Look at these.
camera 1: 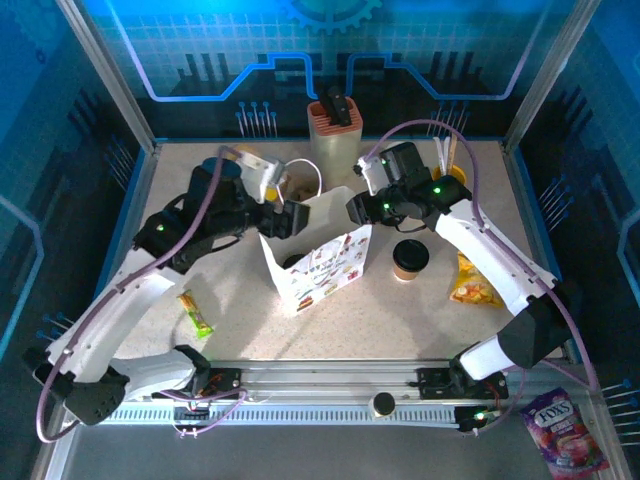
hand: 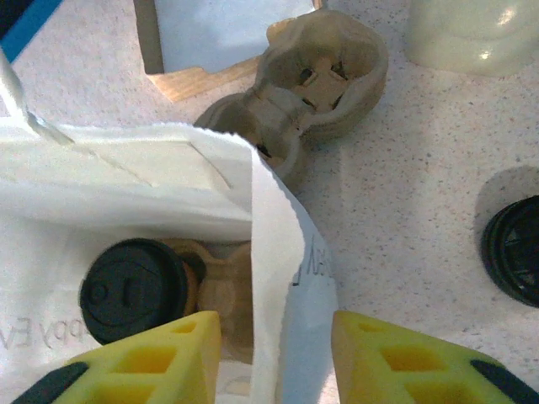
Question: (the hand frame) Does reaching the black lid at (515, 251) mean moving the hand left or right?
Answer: Right

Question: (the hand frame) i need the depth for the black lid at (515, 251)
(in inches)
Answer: About 10.4 inches

